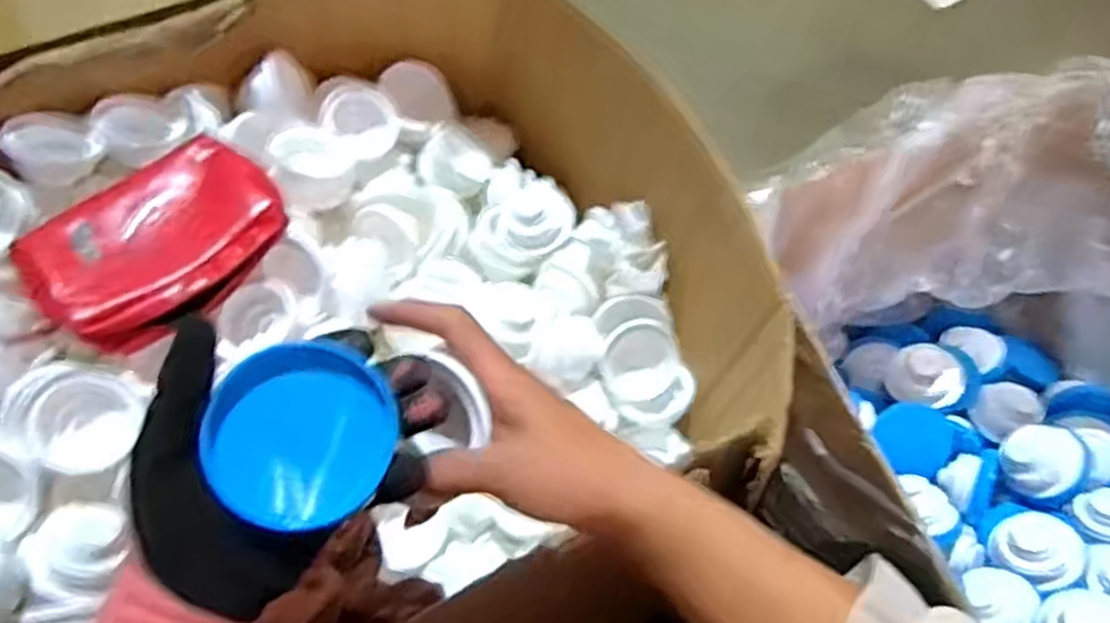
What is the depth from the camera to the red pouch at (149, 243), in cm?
61.4
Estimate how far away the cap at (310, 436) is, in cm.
35.4
